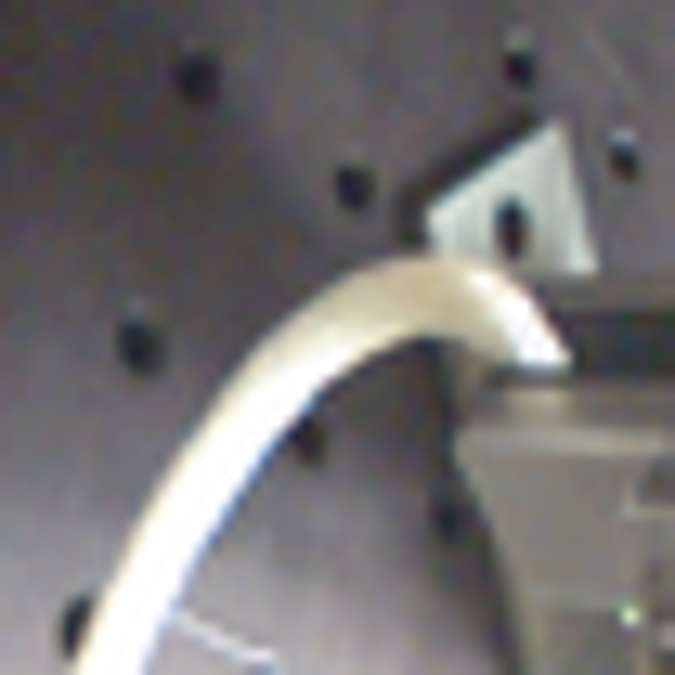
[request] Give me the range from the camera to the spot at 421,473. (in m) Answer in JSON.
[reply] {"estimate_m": 0.17}
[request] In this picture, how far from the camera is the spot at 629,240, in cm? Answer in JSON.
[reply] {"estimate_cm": 20}
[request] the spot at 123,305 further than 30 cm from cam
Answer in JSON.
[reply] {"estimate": false}
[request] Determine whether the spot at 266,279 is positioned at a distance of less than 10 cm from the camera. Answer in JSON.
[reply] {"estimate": false}
